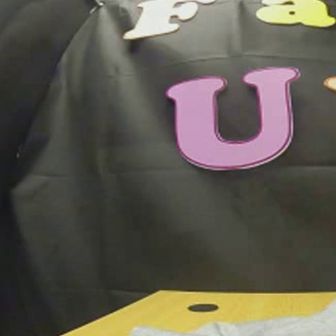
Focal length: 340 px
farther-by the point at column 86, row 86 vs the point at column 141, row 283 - 15.9cm.
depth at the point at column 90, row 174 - 74.8cm.
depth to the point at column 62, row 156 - 74.4cm.
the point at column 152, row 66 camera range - 79.8cm.
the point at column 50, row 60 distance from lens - 81.9cm.
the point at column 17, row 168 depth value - 73.4cm.
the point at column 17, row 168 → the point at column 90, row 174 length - 18.4cm.
